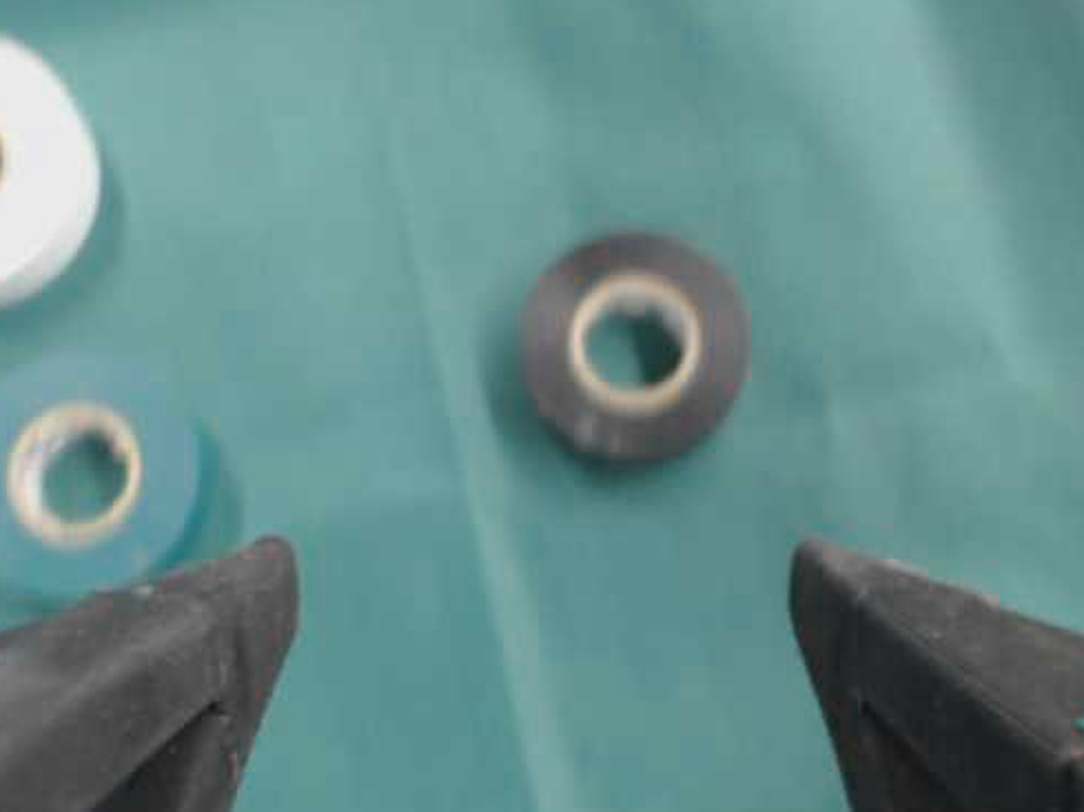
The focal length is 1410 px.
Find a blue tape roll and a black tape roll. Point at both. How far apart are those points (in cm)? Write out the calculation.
Blue tape roll: pixel (142, 544), depth ~ 40.5 cm
Black tape roll: pixel (659, 278), depth ~ 41.3 cm
Difference across the image ~ 16.8 cm
Depth difference = 41.3 - 40.5 = 0.8 cm
Total distance = sqrt(difference across the image**2 + depth difference**2) = sqrt(16.8**2 + 0.8**2) = 16.8 cm
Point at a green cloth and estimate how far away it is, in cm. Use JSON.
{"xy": [542, 768], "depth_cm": 40.9}
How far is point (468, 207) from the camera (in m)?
0.44
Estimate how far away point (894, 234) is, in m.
0.43
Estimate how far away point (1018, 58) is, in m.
0.44
